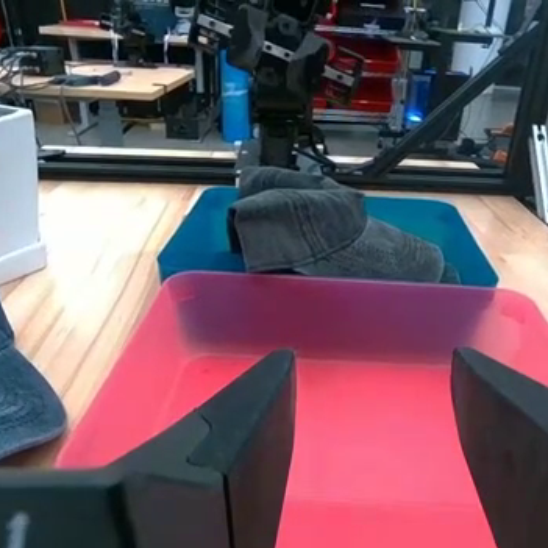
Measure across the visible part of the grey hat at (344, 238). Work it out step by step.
Physical span ≈ 6.9 cm
Edge pixels: (342, 277), (347, 190)
Span in pixels = sqrt((347 - 342)^2 + (277 - 190)^2) = 87 px
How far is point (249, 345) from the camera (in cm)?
37.9
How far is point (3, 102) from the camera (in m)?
1.80
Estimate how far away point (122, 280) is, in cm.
48.2
